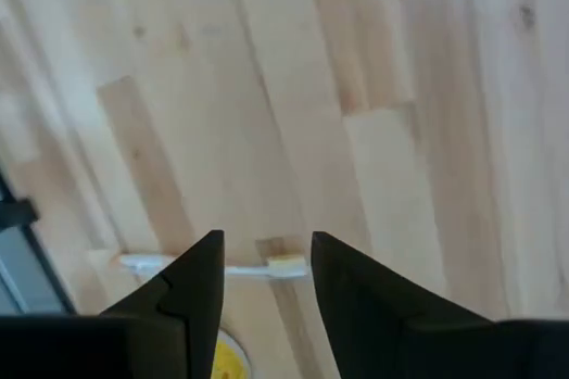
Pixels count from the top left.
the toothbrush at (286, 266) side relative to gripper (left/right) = right
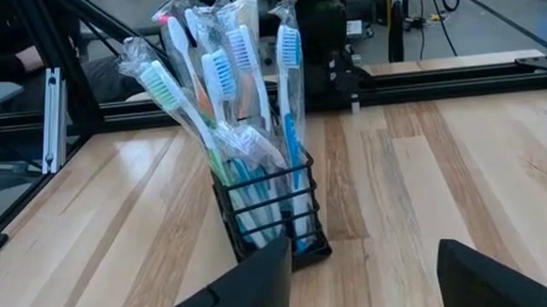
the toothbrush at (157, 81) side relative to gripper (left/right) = left
